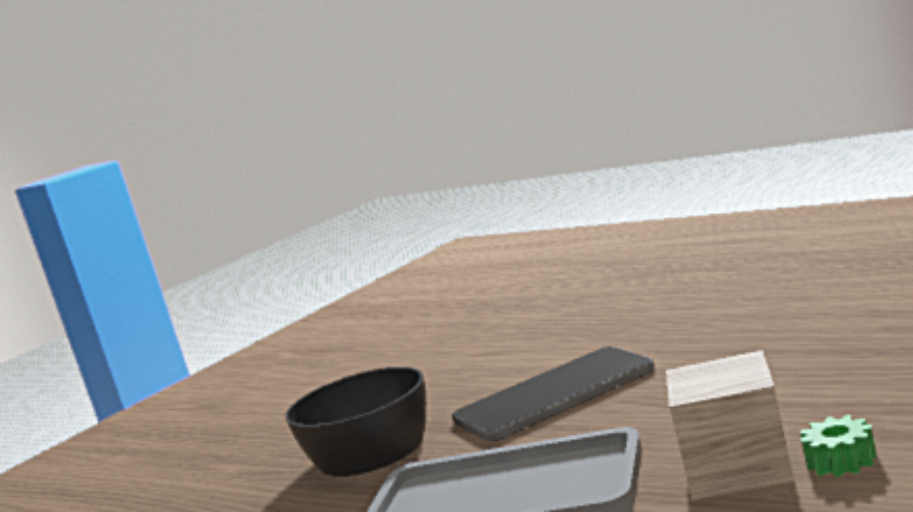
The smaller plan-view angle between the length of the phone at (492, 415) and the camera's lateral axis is 25 deg.
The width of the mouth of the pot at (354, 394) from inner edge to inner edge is 3.8 in.
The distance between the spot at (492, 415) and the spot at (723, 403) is 9.3 in.
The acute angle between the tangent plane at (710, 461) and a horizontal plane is 90 deg.
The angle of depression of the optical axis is 12 deg.
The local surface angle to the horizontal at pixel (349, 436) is 80 deg.
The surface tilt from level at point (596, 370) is 0 deg.
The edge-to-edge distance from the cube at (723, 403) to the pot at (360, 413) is 7.9 in.
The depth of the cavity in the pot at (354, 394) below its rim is 1.6 in.
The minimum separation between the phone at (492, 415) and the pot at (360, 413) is 0.7 in.
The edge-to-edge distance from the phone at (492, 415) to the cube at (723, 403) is 5.5 in.
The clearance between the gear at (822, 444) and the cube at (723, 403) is 0.3 in.
